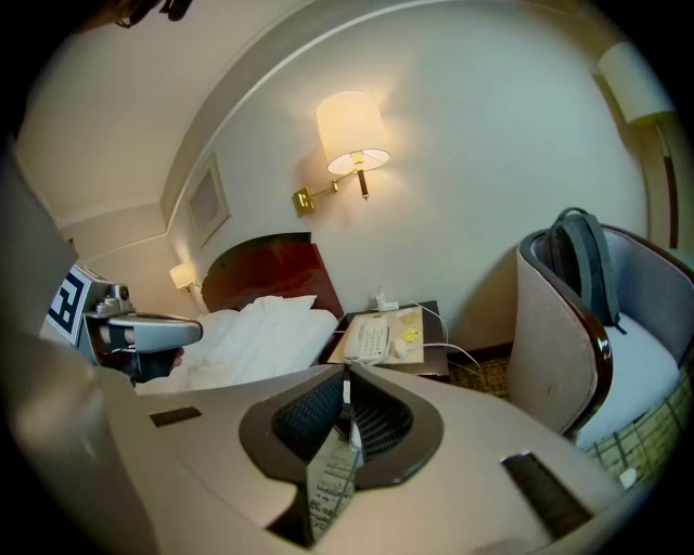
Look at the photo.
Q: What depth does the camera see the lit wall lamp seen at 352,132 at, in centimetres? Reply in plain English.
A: The depth of the lit wall lamp seen at 352,132 is 43.4 centimetres.
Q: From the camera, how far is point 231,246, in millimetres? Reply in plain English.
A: Point 231,246 lies at roughly 1181 millimetres from the camera.
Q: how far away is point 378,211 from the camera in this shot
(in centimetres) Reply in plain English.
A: Point 378,211 has a depth from the camera of 71.8 centimetres.
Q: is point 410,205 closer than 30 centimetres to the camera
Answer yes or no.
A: no
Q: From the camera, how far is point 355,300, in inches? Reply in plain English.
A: The depth of point 355,300 is 37.0 inches.
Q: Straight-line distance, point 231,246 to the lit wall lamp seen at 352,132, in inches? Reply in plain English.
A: From point 231,246 to the lit wall lamp seen at 352,132 it is 49.3 inches.
